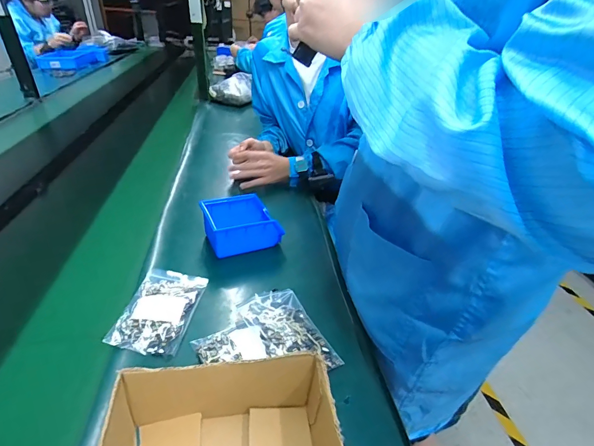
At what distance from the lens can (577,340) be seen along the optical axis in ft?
4.446

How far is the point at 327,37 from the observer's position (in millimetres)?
320

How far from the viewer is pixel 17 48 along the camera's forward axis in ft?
4.338

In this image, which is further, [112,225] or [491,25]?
[112,225]

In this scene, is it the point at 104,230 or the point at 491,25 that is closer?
the point at 491,25

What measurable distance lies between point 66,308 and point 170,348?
18.4 centimetres

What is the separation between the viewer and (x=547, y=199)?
0.185 m

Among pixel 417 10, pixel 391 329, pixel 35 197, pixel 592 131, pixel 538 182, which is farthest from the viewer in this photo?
pixel 35 197

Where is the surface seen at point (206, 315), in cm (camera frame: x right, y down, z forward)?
(-13.8, 14.0, 51.3)

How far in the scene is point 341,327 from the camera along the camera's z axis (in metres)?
0.521

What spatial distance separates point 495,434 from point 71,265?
1314 millimetres

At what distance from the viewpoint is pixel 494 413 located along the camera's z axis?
116.3 cm

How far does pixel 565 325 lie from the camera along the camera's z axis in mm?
1410

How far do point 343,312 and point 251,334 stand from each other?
0.156 m

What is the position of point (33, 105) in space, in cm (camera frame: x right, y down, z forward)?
(-111.8, -49.9, 142.6)

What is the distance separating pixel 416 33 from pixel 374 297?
12.03 inches

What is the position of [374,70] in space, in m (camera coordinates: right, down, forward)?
(0.061, -0.120, 0.265)

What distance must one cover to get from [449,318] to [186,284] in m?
0.396

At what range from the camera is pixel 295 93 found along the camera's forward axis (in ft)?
3.190

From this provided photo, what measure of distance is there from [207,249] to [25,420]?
35.2 centimetres

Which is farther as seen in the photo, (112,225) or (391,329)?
(112,225)

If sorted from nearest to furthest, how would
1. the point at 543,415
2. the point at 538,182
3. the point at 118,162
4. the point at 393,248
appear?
the point at 538,182 < the point at 393,248 < the point at 118,162 < the point at 543,415

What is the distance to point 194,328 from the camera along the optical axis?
1.594ft
